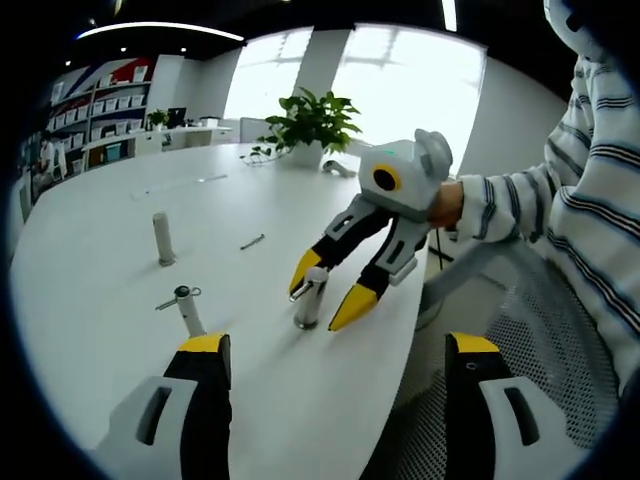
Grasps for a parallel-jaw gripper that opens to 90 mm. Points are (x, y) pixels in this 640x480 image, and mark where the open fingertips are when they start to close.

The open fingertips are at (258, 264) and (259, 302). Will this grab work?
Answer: No

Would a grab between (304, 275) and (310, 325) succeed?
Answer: Yes

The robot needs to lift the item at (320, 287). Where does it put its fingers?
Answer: [[289, 290], [326, 307]]

